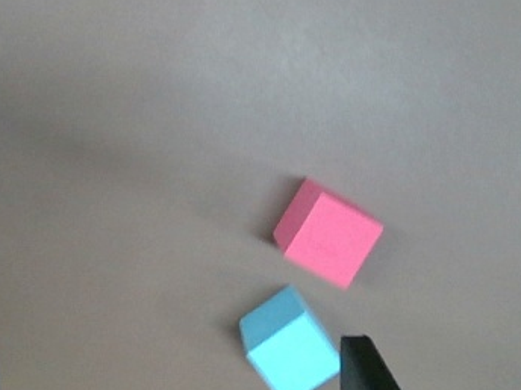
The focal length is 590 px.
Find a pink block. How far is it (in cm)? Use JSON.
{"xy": [327, 236], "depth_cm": 46.1}
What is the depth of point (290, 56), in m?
0.500
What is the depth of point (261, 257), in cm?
52.3
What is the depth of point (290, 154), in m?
0.511
